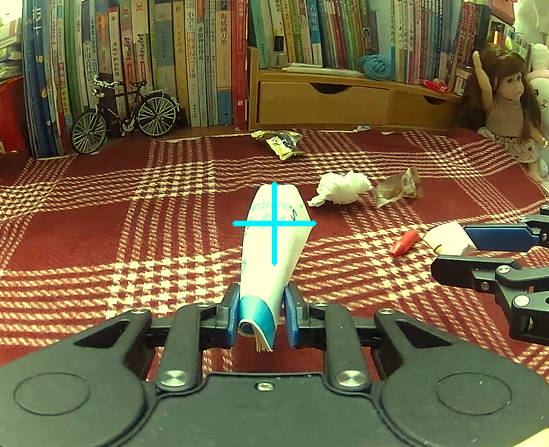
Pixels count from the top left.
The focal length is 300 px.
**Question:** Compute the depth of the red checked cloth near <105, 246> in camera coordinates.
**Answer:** 22.4 centimetres

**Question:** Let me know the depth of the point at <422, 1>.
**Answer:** 39.9 centimetres

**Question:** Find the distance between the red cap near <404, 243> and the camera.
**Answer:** 24.5 centimetres

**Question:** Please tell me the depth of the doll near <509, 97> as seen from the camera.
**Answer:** 40.9 centimetres

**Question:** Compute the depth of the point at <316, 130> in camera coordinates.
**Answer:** 44.5 centimetres

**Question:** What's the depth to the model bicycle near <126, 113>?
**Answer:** 39.5 centimetres

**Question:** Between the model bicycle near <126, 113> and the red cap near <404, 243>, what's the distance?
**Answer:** 41.2 centimetres

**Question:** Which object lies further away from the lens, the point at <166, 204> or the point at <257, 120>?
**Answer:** The point at <257, 120>

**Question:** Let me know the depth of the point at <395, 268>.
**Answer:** 23.1 centimetres

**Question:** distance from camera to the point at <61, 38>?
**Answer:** 28.3 centimetres

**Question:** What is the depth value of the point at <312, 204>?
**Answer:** 28.6 centimetres

